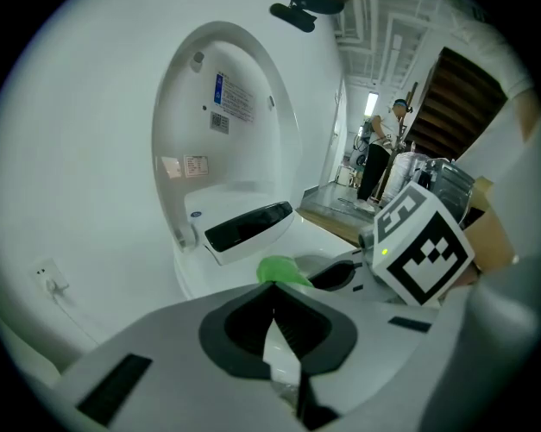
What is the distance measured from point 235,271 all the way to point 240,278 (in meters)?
0.014

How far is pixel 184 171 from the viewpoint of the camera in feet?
0.631

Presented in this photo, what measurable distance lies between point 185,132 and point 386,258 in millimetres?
304

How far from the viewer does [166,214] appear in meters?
0.172

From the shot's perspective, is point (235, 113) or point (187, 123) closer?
point (187, 123)

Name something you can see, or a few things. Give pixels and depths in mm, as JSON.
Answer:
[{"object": "cloth", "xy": [282, 271], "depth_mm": 151}]

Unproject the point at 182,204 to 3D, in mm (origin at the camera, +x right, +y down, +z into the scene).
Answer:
(-151, -20, 199)

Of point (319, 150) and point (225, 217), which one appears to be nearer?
point (225, 217)

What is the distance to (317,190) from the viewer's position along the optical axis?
6.686 ft

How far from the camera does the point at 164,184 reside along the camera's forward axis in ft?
0.548

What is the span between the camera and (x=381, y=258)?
0.073 meters

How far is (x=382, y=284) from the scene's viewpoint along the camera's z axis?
0.086m

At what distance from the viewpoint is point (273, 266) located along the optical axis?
160 mm

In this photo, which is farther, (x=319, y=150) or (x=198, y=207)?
(x=319, y=150)

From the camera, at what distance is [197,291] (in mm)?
165

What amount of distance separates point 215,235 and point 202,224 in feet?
0.110

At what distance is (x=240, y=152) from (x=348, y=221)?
125.9cm

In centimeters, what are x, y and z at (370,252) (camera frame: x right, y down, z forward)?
(10.5, 3.8, 11.5)
